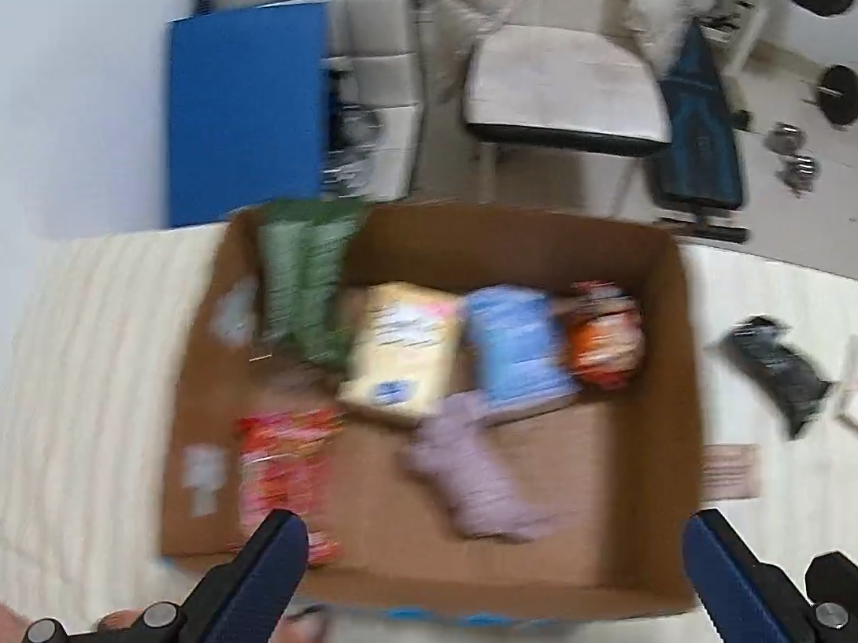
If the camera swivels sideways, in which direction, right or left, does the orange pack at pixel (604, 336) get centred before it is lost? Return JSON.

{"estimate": "right"}

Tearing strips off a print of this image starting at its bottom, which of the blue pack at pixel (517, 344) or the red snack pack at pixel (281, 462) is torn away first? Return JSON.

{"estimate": "the red snack pack"}

